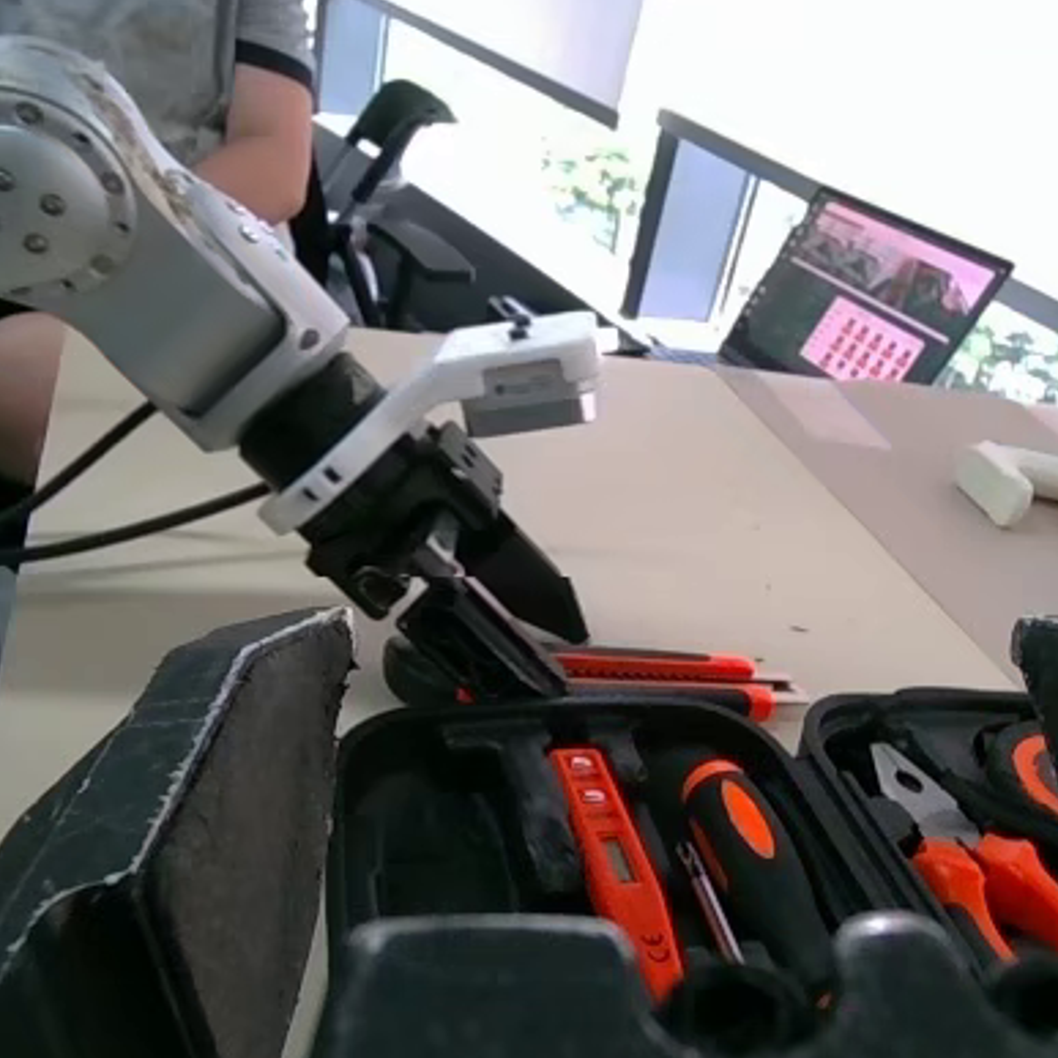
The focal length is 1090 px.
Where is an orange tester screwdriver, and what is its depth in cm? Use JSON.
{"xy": [624, 889], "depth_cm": 28.3}
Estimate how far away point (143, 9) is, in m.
0.916
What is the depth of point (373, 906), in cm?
27.0
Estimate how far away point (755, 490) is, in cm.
60.2
